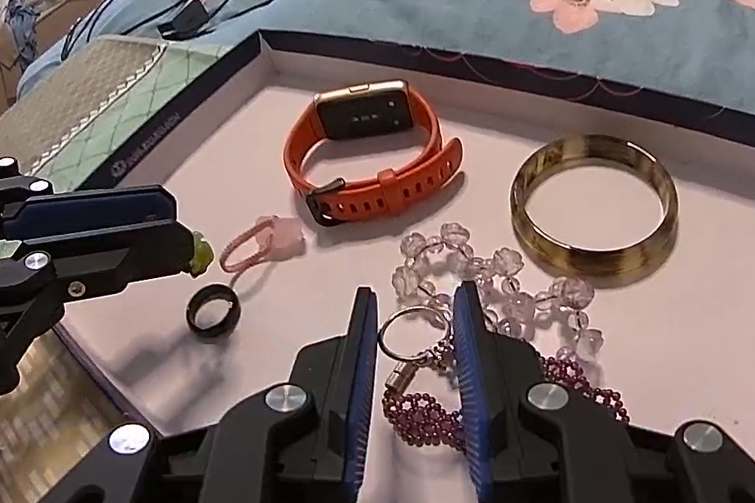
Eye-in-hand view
need width of the smartwatch
I need it in cm. Roughly is fine. Tell me briefly.
=> Close to 6 cm.
What's the depth of the tray in this frame? I need it in cm. Roughly is fine. Tell me briefly.
=> I'd estimate 13 cm.
